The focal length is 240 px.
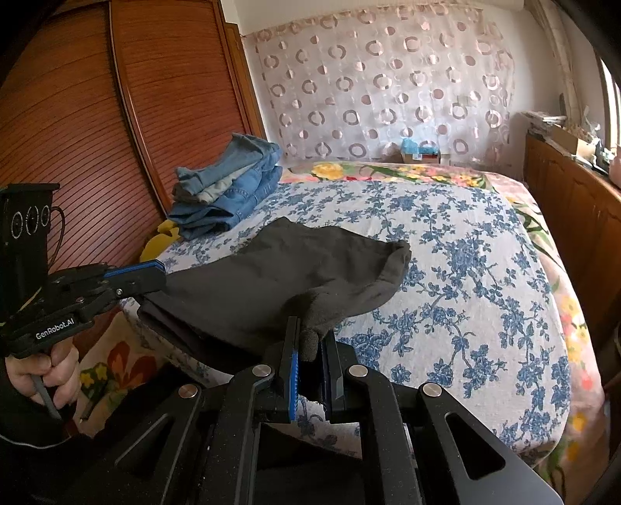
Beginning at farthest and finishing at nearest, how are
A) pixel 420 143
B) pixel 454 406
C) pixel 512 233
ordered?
pixel 420 143 > pixel 512 233 > pixel 454 406

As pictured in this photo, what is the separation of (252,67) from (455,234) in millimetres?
2505

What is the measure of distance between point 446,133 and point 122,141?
7.396ft

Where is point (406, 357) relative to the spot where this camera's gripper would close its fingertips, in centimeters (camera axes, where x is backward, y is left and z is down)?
(-10.7, -10.5, 6.0)

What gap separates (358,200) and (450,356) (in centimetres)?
40.0

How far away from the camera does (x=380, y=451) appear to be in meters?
0.05

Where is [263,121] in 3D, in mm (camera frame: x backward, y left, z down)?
(-2157, 477, -1547)

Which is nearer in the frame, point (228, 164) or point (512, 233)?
point (512, 233)

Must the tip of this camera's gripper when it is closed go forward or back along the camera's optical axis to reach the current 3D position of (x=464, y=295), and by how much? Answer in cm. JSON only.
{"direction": "forward", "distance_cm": 14.5}

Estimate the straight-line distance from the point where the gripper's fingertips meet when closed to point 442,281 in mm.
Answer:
255

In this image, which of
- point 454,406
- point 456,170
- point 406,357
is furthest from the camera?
point 456,170

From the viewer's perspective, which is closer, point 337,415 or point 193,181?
point 337,415

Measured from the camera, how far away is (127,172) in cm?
67.5

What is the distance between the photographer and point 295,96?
6.122 ft

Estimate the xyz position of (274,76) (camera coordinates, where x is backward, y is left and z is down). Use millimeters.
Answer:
(-1759, 329, -1843)

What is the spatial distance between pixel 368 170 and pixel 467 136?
1151 millimetres

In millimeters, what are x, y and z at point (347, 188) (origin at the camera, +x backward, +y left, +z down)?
(-592, -98, -209)

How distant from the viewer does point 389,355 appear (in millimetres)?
244

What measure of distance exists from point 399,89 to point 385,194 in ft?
5.75

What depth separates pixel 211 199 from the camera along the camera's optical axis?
1.571ft

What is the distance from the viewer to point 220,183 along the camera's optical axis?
1.616 feet

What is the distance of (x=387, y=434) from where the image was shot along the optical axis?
5.1 centimetres

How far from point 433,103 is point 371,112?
564 mm

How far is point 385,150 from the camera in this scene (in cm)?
195.3

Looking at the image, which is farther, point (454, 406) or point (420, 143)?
point (420, 143)

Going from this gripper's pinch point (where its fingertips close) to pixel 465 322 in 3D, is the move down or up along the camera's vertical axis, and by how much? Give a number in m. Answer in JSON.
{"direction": "down", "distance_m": 0.028}

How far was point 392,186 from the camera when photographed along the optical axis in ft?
1.83
